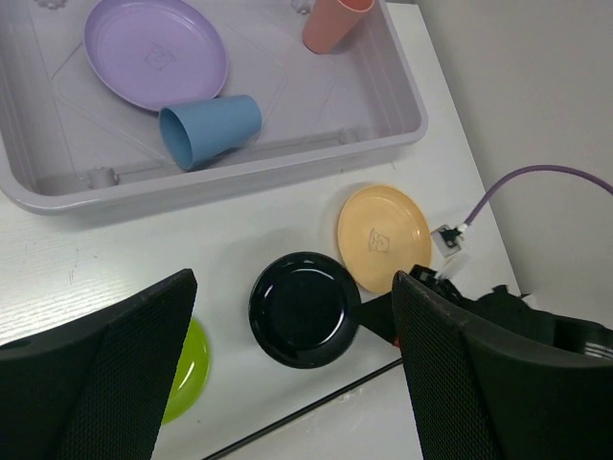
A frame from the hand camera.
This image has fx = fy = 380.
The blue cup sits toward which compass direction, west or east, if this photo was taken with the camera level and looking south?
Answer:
East.
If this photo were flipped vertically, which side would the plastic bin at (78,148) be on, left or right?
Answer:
Left.
